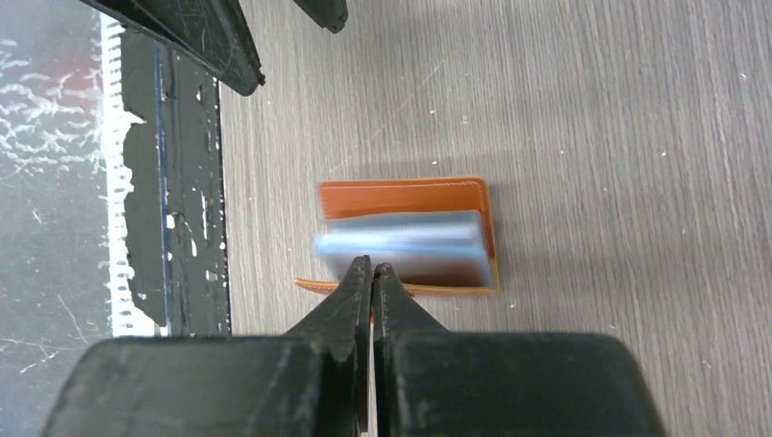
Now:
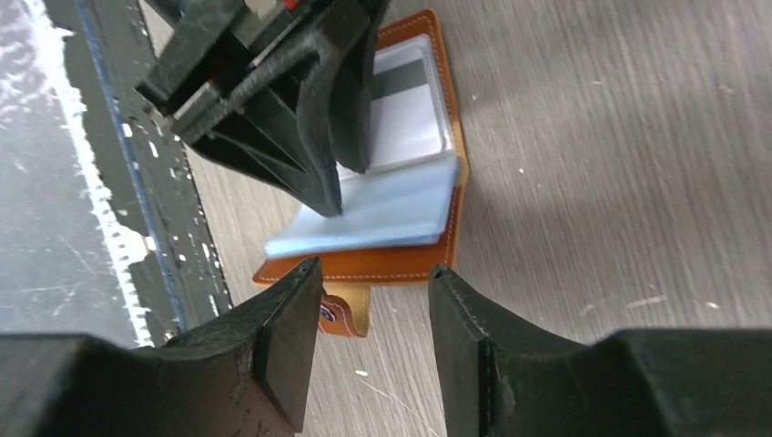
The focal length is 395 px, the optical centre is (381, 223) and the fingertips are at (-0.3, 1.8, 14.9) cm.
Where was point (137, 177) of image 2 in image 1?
[168, 268]
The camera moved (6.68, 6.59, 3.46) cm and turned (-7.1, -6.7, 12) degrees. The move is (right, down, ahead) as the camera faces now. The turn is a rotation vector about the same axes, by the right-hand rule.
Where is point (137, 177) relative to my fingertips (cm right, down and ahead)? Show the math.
Match in image 1: (168, 268)
Lens distortion: small
With the camera's turn undone = (168, 268) rotated by (7.1, 6.7, -12) degrees = (234, 254)
Shift in x = 234 - 137 = 97 px
Pixels from centre = 234 - 381 = -147 px
Depth = (focal length * move right - pixels from centre * move ahead) / shift = (395 * 6.68 - (-147) * 3.46) / 97 = (2638.6 - (-508.62)) / 97 = 3147.22 / 97 = 32.4 cm
Right of the camera = (x - centre x) * depth / focal length = (137 - 381) * 32.4 / 395 = -20.0 cm
Down from the camera = (y - centre y) * depth / focal length = (177 - 223) * 32.4 / 395 = -3.8 cm
From the fingertips = (right, down, depth) - fingertips = (-20.0, -3.8, 32.4) - (-0.3, 1.8, 14.9) = (-19.7, -5.6, 17.5) cm
If I closed now, would that point be between the fingertips? no
